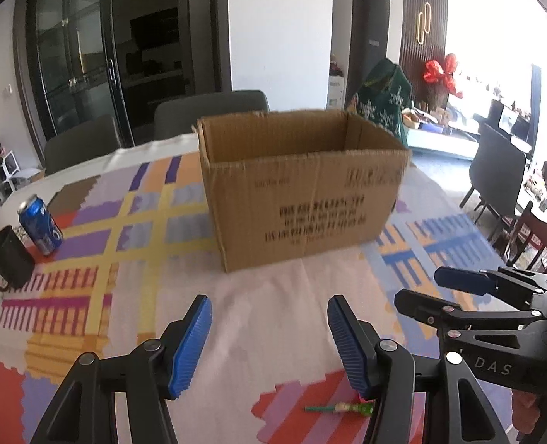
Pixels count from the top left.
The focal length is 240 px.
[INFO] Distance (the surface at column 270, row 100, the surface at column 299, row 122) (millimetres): 1161
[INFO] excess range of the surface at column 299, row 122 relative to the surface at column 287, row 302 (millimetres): 66
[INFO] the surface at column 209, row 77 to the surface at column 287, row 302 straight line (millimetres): 1511
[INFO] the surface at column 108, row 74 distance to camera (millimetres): 1004
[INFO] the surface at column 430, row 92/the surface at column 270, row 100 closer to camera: surface at column 270, row 100
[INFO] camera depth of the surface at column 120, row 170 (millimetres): 509
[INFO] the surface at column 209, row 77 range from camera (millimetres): 1285
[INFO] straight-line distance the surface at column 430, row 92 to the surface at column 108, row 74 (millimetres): 2973
